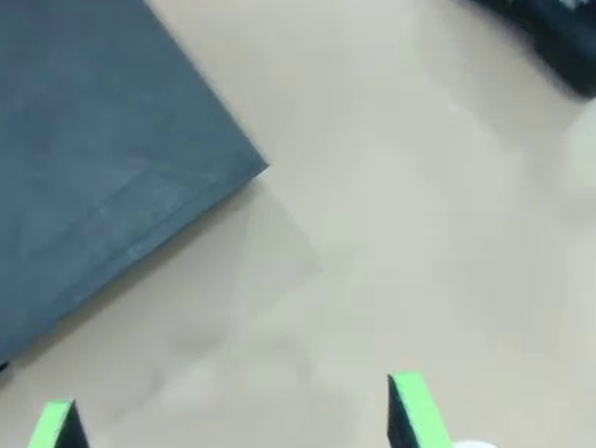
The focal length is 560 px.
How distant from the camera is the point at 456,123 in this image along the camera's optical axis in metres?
0.427

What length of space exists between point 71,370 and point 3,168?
0.148 meters

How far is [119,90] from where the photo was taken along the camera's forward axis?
12.75 inches

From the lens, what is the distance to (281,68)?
42.8cm

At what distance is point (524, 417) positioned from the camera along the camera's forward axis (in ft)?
1.224

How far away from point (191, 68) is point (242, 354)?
191 millimetres

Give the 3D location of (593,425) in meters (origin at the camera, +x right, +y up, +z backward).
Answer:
(0.234, -0.152, -0.375)

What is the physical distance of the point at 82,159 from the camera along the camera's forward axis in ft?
1.041

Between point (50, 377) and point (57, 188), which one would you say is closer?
point (57, 188)

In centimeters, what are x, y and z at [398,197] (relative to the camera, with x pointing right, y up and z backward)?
(7.4, 1.9, -40.7)

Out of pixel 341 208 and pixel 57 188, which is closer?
pixel 57 188

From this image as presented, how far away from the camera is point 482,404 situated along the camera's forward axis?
1.226ft

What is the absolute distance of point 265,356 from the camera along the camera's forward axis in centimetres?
37.1

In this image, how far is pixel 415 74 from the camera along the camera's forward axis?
0.435 m

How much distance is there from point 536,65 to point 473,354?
25.3 centimetres

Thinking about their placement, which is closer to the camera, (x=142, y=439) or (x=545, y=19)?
(x=142, y=439)

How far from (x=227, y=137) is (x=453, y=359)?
8.58 inches

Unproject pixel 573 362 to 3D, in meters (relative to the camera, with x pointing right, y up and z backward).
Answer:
(0.214, -0.103, -0.386)

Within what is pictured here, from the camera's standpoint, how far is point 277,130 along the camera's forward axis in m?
0.414

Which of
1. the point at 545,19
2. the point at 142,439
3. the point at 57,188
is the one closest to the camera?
the point at 57,188

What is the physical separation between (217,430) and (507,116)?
0.328 meters

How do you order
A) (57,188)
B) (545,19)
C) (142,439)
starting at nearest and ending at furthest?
1. (57,188)
2. (142,439)
3. (545,19)
